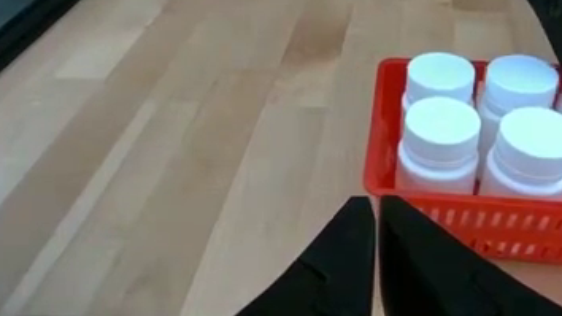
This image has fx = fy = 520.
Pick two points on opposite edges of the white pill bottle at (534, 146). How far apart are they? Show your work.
Actual size ≈ 4.2 cm
Endpoints: (522, 197), (543, 109)
Size in pixels = √((543 - 522)² + (197 - 109)²) = 90 px
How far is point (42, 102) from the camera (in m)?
0.387
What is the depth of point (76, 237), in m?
0.284
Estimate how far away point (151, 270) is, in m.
0.265
